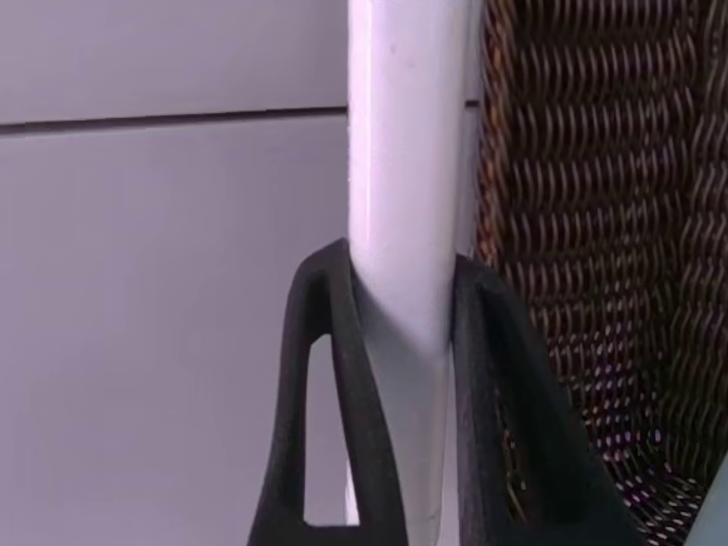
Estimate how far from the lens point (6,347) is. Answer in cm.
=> Maybe 25.9 centimeters.
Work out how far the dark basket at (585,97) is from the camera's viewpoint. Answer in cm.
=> Looks like 32.0 centimeters.
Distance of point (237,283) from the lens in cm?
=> I'd estimate 29.6 centimeters.
